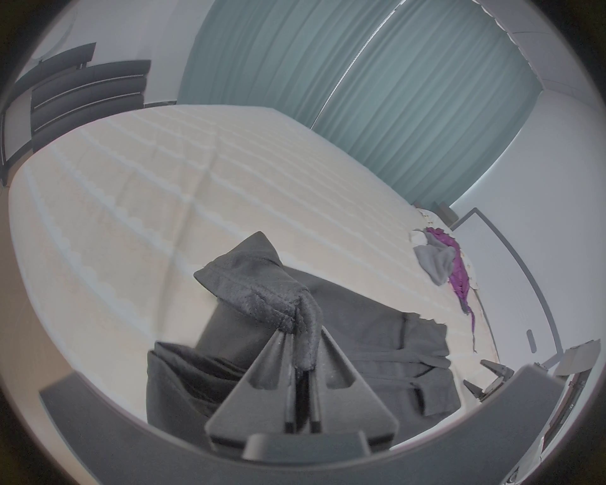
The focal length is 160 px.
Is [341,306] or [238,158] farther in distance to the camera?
[238,158]

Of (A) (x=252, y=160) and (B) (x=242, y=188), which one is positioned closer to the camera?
(B) (x=242, y=188)

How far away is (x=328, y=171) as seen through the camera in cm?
55.8

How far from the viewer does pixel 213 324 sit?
0.129 meters

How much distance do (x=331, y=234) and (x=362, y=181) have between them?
0.564m

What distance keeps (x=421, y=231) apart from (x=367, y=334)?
648 mm

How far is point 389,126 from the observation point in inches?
45.43

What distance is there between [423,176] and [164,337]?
1.987m

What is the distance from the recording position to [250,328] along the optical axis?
0.138 meters

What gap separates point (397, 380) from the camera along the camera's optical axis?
169mm

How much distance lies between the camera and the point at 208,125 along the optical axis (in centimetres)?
36.1

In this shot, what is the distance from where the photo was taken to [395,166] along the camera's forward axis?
1.374m

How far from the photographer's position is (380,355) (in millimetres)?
184

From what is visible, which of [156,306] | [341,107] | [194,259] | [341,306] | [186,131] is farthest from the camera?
[341,107]

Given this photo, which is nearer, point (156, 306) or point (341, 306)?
point (156, 306)

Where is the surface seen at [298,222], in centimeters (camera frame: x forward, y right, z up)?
(28.5, -0.7, 3.6)

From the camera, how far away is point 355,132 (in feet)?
4.145

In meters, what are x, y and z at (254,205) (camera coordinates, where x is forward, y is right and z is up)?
(0.255, -0.078, 0.061)

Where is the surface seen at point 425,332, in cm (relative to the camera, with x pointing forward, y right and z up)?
(25.2, 24.5, -17.9)

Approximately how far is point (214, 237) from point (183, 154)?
204mm

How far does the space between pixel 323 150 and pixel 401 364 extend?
2.892ft

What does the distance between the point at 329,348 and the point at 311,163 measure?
55.2cm

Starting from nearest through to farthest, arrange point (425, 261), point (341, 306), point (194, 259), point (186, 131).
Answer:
point (194, 259), point (341, 306), point (186, 131), point (425, 261)
